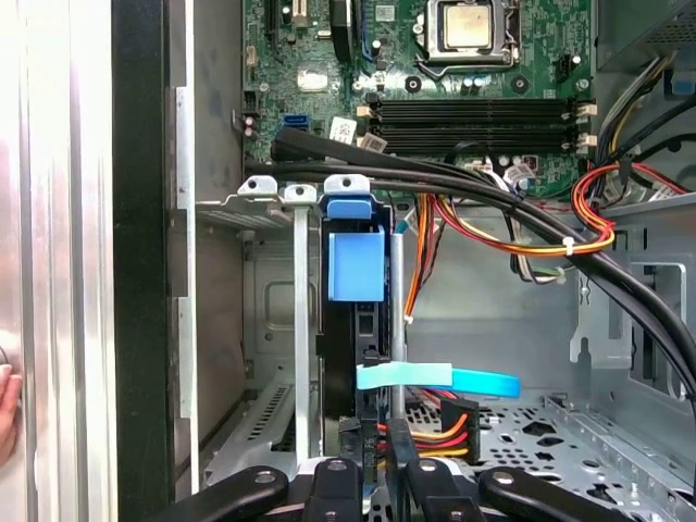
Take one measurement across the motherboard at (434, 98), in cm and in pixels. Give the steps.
True size ≈ 24.3 cm
Edge pixels: (245, 98), (591, 98)
Size in pixels = 591 − 245 = 346 px
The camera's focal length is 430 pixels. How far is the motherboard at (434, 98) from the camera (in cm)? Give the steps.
Depth = focal length × true size / size in pixels = 430 × 24.3 / 346 = 30.2 cm
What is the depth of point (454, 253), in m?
0.320
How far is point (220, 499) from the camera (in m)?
0.092
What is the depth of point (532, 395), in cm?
31.7
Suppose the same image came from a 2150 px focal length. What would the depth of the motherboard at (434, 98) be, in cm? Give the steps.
Depth = focal length × true size / size in pixels = 2150 × 24.3 / 346 = 151.0 cm
